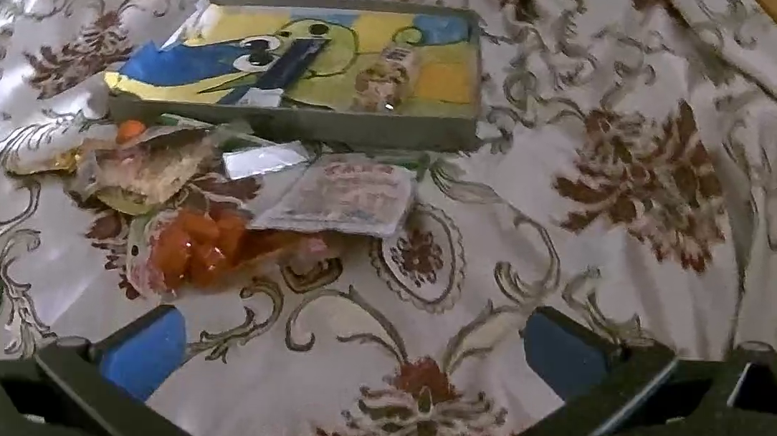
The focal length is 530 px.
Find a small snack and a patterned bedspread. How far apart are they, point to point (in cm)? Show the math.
Small snack: pixel (385, 84), depth ≈ 47.5 cm
Patterned bedspread: pixel (672, 177), depth ≈ 35.2 cm
Offset in the image plane ≈ 22.9 cm
Depth offset = 47.5 − 35.2 = 12.3 cm
Straight-line distance = √(offset in the image plane² + depth offset²) = √(22.9² + 12.3²) = 26.0 cm
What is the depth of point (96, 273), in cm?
32.5
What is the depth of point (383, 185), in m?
0.382
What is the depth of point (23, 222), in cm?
33.9
